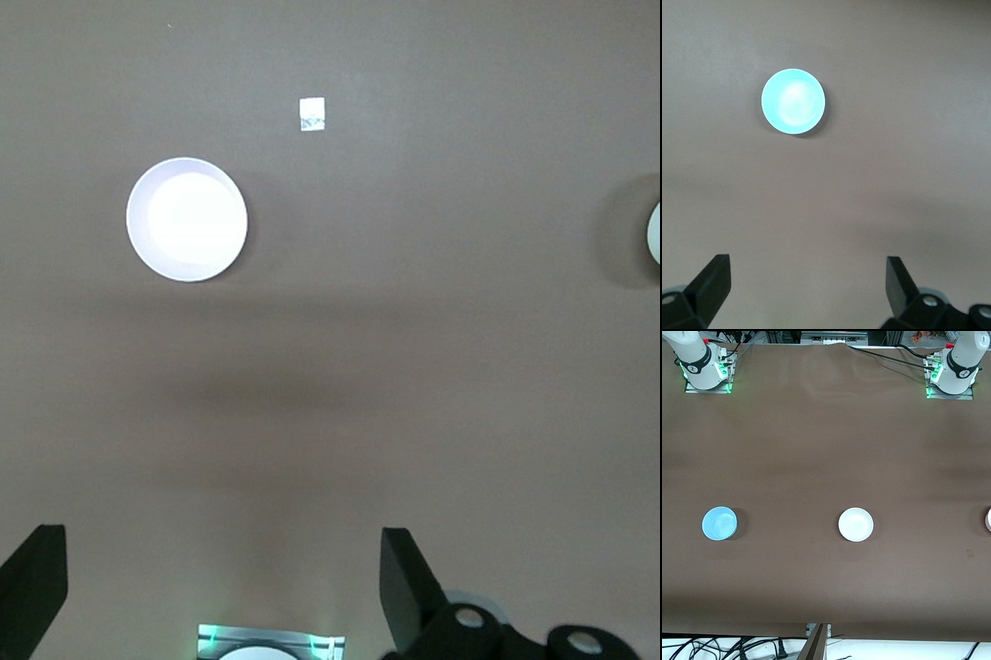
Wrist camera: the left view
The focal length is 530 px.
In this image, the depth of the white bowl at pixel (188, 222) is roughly 56.7 centimetres.
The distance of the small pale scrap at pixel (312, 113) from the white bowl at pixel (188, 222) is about 16.8 centimetres.
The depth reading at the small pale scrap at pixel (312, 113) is 53.2 centimetres.
